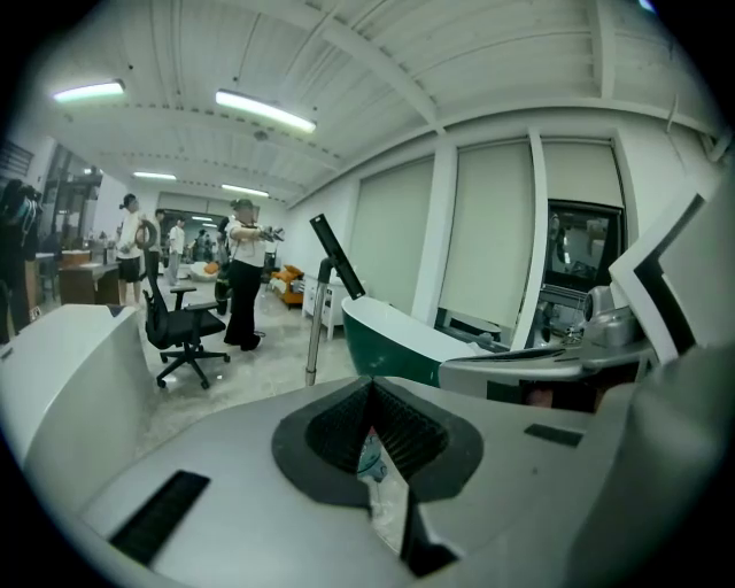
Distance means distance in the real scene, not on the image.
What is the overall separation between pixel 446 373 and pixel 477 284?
1695mm

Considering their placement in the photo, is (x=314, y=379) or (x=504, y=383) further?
(x=314, y=379)

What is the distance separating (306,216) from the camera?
14.056ft

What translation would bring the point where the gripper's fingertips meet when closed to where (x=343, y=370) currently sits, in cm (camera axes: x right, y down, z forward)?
(-26.8, 73.1, 150.2)

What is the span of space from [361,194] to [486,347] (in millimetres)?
2978

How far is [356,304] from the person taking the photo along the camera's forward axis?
1847mm

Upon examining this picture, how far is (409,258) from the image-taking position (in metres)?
2.110

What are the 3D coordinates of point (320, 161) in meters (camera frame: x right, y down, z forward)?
(-0.854, -2.248, 2.533)

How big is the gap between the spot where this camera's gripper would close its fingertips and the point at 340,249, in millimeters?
430

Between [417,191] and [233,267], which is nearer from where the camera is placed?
[233,267]

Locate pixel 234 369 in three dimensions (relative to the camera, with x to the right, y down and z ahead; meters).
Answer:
(-1.180, 0.683, 1.211)

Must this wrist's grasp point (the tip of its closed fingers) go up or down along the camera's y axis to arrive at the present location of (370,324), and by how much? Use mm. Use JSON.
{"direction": "down", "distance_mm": 303}

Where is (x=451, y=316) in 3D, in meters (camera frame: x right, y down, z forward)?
(1.076, 0.336, 2.157)

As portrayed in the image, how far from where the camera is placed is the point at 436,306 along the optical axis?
180.0 cm

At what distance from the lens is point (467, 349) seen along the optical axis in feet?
4.110

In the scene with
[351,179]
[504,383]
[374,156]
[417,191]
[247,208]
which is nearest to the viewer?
[504,383]

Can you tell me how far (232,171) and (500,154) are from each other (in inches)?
200.43

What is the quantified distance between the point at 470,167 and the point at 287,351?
9.301 ft

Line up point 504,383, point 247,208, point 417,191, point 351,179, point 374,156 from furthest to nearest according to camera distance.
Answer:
point 351,179 → point 374,156 → point 417,191 → point 247,208 → point 504,383

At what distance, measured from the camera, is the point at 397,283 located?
2236mm

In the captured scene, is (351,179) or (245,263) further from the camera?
(351,179)

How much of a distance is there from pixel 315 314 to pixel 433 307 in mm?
1488

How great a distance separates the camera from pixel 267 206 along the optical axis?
458.9 cm

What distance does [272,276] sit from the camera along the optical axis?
419.1cm

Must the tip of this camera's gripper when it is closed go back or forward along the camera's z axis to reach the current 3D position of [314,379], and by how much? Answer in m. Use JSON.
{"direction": "forward", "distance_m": 0.485}

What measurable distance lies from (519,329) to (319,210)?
4.061 m

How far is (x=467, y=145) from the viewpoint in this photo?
1.459 m
